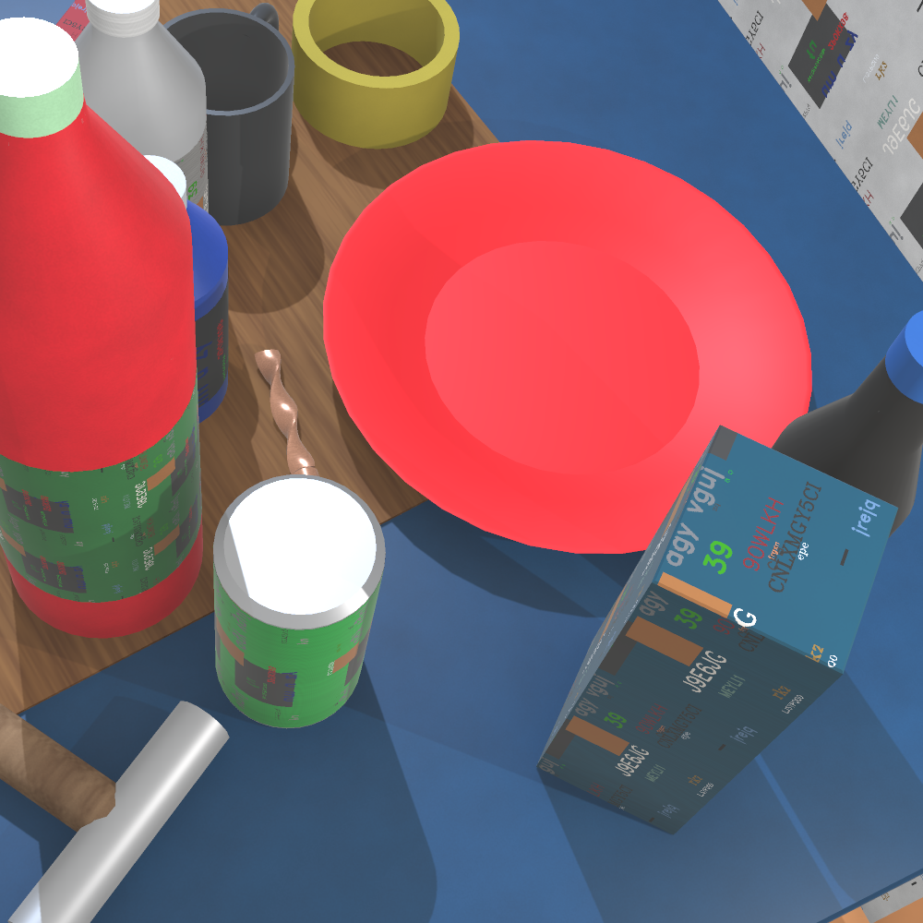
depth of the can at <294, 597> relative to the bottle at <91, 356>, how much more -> Roughly 3.3 inches farther from the camera.
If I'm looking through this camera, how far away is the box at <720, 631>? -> Estimated at 18.3 inches.
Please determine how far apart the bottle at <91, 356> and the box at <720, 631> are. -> The distance is about 8.8 inches.
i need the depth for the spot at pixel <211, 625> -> 25.3 inches.
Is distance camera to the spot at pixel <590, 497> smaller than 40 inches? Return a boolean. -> True
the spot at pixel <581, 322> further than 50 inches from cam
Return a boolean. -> False
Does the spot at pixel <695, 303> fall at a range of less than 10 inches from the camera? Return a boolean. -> False
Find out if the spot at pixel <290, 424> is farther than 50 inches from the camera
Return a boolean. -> False
